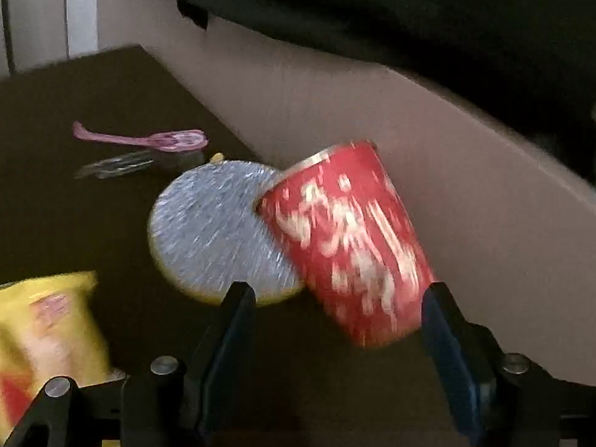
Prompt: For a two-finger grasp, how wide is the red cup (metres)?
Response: 0.055

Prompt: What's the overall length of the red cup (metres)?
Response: 0.087

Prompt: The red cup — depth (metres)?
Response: 0.159

